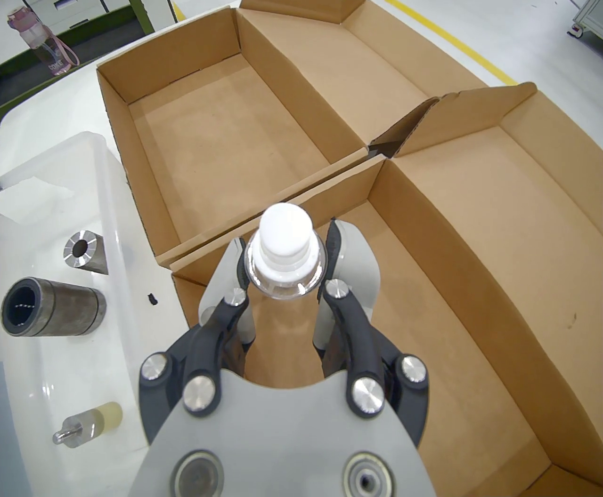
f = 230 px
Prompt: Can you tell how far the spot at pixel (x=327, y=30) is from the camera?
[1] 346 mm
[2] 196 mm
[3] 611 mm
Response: [1]

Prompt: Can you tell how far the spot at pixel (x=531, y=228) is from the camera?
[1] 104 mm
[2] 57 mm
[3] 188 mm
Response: [3]

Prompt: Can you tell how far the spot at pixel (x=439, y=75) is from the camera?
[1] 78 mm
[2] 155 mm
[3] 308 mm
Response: [3]

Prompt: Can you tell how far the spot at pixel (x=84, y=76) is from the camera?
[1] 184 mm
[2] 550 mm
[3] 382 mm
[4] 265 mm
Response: [3]

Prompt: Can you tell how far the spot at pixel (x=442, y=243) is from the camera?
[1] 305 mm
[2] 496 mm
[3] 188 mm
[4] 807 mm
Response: [3]

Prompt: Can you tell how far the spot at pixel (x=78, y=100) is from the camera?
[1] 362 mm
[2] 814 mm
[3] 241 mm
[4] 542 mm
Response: [1]

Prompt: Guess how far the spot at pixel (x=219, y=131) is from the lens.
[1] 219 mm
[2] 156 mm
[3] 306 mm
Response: [3]

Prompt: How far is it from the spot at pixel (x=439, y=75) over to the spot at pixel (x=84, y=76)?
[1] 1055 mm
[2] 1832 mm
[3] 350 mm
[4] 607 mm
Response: [4]

